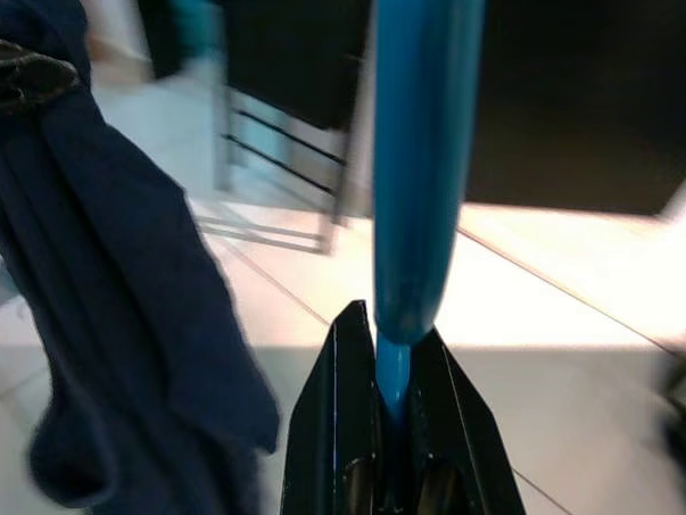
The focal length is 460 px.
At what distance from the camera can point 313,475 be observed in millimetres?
62

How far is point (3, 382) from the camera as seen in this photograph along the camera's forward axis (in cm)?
93.6

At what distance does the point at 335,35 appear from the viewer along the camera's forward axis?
0.891 meters

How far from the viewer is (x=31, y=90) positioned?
194 mm

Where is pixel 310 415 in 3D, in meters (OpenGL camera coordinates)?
(-0.005, -0.024, -0.070)

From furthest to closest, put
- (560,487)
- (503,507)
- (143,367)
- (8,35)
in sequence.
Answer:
(560,487) → (143,367) → (8,35) → (503,507)

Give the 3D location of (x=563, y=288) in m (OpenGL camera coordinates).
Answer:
(0.545, -0.075, -1.144)

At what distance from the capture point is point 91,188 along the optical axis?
0.208 metres

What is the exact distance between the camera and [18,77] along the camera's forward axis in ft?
0.614

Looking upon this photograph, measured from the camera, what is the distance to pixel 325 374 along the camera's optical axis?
0.250 ft

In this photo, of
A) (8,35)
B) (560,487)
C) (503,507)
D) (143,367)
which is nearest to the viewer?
(503,507)

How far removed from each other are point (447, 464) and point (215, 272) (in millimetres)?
236

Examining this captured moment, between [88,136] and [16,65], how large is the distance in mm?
38

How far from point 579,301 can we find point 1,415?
1.265 metres

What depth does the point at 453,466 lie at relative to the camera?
0.214ft

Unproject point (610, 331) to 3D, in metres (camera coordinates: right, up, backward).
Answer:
(0.611, -0.169, -1.060)

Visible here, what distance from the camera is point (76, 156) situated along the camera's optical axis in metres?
0.202

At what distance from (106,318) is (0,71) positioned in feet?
0.365

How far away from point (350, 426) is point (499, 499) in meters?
0.022

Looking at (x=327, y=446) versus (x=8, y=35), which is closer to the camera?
(x=327, y=446)

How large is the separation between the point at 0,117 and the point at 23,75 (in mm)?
20

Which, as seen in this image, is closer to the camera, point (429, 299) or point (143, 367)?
point (429, 299)

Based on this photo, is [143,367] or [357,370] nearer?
[357,370]
